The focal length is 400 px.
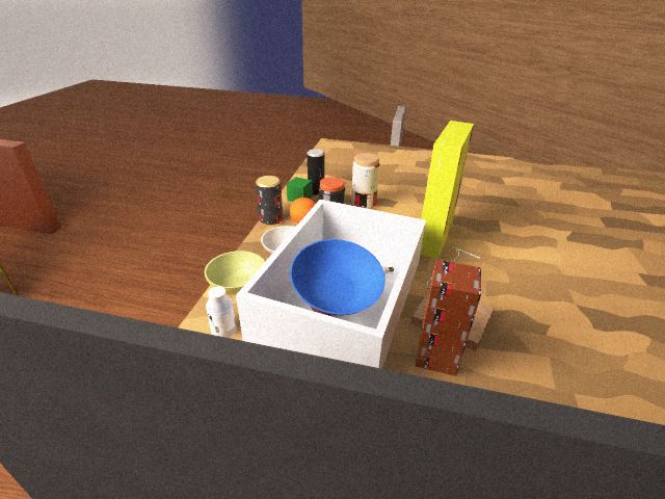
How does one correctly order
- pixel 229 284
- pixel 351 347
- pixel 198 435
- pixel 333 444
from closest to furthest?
pixel 333 444, pixel 198 435, pixel 351 347, pixel 229 284

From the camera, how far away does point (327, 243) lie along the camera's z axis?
798 mm

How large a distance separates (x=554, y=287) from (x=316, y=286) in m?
0.552

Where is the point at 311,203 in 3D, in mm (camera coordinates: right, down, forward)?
(-57, -125, 1081)

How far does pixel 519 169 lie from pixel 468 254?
0.626m

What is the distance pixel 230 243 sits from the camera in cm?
241.4

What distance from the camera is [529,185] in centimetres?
134.3

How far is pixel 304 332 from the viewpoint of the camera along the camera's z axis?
67.6 cm

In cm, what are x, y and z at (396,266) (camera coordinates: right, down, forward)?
(15.3, 4.1, 95.8)

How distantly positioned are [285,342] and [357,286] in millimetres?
177

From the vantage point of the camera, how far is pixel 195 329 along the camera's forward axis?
78.6 cm

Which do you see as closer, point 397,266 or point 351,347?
point 351,347

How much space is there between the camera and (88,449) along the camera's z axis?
384 millimetres

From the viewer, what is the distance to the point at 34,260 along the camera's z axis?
2245 millimetres

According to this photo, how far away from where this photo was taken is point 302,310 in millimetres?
663

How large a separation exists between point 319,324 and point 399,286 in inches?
6.50

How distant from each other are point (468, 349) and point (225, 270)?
0.541 meters

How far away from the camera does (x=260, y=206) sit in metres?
1.078

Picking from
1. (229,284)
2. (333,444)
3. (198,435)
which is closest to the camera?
(333,444)

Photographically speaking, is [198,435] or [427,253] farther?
[427,253]

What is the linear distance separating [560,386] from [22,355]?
0.756 m

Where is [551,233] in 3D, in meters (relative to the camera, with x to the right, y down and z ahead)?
(0.599, -0.044, 1.098)

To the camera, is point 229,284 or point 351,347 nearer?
point 351,347
